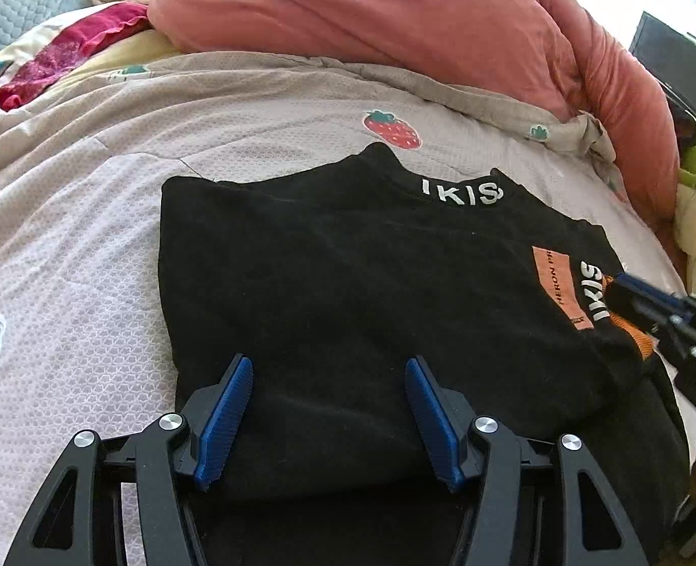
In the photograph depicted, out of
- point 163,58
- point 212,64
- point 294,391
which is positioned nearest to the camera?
point 294,391

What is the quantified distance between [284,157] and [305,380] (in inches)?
6.77

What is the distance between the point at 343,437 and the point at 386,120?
0.306 meters

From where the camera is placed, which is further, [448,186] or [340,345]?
[448,186]

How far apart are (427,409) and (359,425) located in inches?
0.89

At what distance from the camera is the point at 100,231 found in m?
0.139

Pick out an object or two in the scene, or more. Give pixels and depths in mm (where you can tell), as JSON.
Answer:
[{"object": "bulky coral duvet", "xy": [428, 30], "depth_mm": 293}, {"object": "salmon duvet", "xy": [402, 20]}, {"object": "pink strawberry-print quilt", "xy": [73, 248], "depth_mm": 128}]

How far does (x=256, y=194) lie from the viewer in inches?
5.94

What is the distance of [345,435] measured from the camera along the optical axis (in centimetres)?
9.1

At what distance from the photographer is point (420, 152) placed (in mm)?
272

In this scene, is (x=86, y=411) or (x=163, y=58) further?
(x=163, y=58)

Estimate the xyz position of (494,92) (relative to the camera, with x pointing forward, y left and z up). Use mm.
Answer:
(348, -213, 269)

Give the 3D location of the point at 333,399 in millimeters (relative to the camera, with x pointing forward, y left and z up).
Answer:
(104, 5, -41)

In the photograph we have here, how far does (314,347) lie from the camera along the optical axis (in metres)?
0.117

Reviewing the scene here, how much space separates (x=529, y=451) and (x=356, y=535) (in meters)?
0.068

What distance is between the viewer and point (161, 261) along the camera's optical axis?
0.121 meters

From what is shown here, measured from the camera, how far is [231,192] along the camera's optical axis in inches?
5.68

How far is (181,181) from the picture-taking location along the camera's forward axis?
14.1 centimetres
